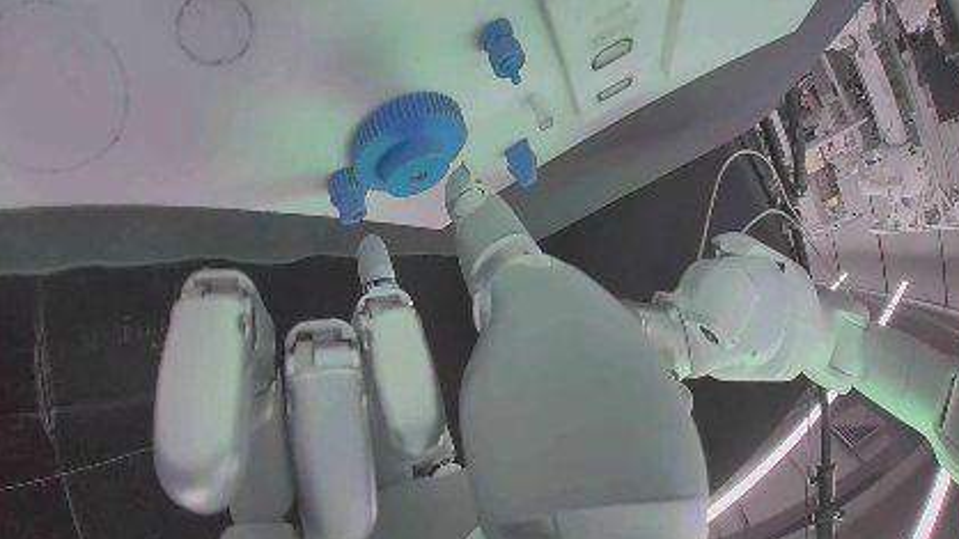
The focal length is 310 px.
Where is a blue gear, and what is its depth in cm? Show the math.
Pixel: (407, 143)
Endpoints: (357, 171), (462, 119)
Apparent size = √((462 - 357)² + (171 - 119)²) = 117 px
Physical size ≈ 5.8 cm
Distance from the camera = focal length · physical size / apparent size = 310 · 5.8 / 117 = 15.4 cm
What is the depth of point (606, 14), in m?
0.111
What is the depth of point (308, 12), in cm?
7.5
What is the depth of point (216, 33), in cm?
6.3
